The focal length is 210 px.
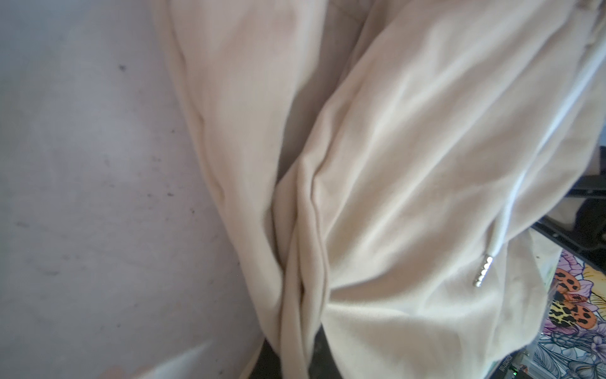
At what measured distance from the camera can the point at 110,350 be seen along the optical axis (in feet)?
0.222

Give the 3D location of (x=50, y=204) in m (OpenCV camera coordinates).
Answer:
(-0.060, 0.005, 0.052)

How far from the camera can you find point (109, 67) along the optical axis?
5.1 centimetres

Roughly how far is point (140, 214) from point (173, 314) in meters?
0.037

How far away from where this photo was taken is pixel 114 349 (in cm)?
6.8

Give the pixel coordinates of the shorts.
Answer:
[393, 164]

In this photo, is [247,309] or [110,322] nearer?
[110,322]

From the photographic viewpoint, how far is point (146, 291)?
0.069 meters

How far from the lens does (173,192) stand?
2.56 inches

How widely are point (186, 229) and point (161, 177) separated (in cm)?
1.8

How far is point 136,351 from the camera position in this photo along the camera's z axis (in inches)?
2.83

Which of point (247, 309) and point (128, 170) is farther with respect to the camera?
point (247, 309)

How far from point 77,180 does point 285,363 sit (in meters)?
0.071

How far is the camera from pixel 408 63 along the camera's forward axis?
0.066 metres

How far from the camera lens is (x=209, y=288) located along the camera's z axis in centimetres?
8.0

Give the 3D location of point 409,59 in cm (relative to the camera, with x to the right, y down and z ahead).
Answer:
(3.5, -3.6, 6.5)
